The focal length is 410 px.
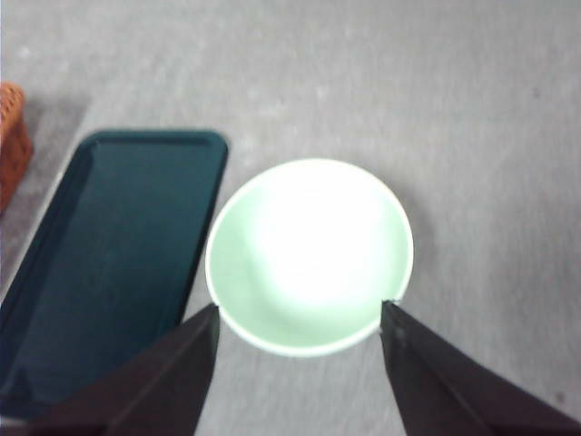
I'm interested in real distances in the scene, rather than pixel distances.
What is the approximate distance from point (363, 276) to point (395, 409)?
90mm

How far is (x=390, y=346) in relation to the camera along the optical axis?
0.111 metres

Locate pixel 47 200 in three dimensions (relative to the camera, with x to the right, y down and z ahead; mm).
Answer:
(-243, -16, 400)

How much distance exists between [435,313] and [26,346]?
318 millimetres

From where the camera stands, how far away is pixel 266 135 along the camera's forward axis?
38.8cm

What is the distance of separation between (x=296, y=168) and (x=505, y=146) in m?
0.171

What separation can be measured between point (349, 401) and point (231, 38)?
39.1cm

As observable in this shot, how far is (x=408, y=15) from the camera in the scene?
16.73 inches

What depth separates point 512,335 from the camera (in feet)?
0.883

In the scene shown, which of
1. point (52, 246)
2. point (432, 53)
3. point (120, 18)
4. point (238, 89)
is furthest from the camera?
point (120, 18)

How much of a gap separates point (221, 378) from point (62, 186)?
24.9 cm

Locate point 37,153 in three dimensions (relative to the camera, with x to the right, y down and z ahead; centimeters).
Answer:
(-27.6, -6.8, 43.7)

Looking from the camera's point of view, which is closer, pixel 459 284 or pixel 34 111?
pixel 459 284

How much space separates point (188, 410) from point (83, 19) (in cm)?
59.6

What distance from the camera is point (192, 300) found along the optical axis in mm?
325

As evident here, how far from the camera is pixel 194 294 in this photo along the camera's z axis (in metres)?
0.326

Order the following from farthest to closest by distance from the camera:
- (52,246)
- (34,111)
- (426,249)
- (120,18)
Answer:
(120,18) > (34,111) > (52,246) > (426,249)

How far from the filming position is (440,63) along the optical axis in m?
0.387

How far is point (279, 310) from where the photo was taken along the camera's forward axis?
30.9 centimetres

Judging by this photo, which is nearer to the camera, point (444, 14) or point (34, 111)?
point (444, 14)

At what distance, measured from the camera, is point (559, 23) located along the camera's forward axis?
0.382 metres

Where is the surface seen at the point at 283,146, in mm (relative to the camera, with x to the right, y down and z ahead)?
(-14, -65, 378)
